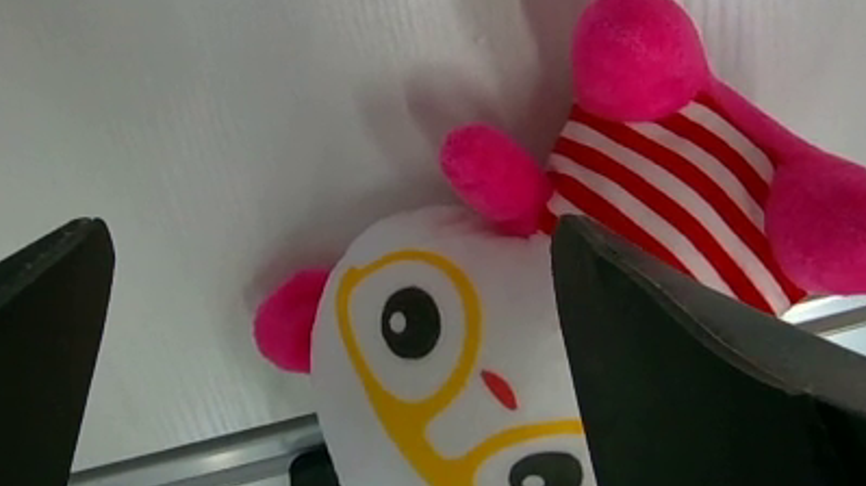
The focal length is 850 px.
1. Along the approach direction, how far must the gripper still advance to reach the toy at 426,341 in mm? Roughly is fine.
30 millimetres
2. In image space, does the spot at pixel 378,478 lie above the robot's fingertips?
no
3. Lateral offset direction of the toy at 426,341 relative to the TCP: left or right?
right
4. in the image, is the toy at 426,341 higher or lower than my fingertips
lower
